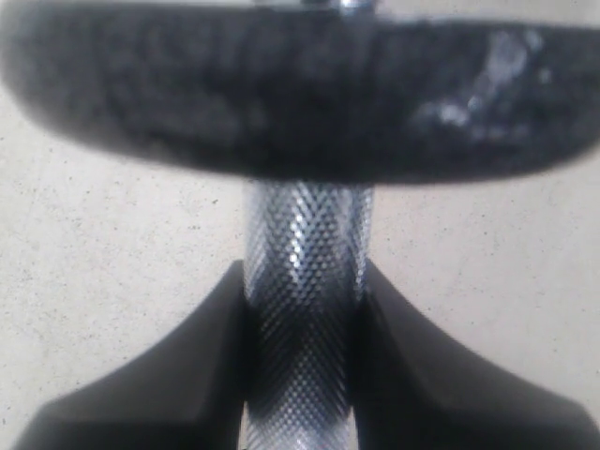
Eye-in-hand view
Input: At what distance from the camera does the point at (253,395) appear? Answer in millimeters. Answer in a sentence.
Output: The point at (253,395) lies at roughly 99 millimeters from the camera.
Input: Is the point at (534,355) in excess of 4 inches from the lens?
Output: yes
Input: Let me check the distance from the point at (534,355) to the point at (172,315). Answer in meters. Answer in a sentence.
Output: The point at (534,355) and the point at (172,315) sit about 0.151 meters from each other.
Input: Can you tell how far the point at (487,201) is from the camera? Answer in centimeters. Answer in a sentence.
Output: The range from the camera to the point at (487,201) is 20.2 centimeters.
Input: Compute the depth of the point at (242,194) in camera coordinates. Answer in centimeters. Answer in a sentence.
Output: The distance between the lens and the point at (242,194) is 19.7 centimeters.
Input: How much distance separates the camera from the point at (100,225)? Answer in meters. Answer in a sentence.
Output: Along the camera's viewing axis, the point at (100,225) is 0.193 meters out.
